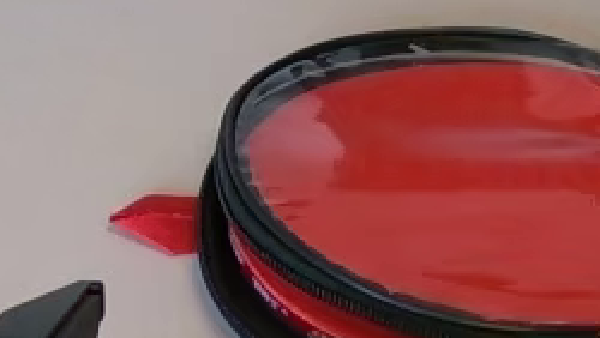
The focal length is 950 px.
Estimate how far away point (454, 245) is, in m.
0.275
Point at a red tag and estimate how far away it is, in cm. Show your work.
Position in the image: (159, 221)
Opposite edges: (111, 225), (195, 225)
Size in pixels = 195 - 111 = 84 px
True size ~ 2.5 cm
Distance from the camera = focal length * true size / size in pixels = 950 * 2.5 / 84 = 28.3 cm
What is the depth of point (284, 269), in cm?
24.6
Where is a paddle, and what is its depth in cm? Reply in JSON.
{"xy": [483, 176], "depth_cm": 29.5}
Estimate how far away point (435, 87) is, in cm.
31.9
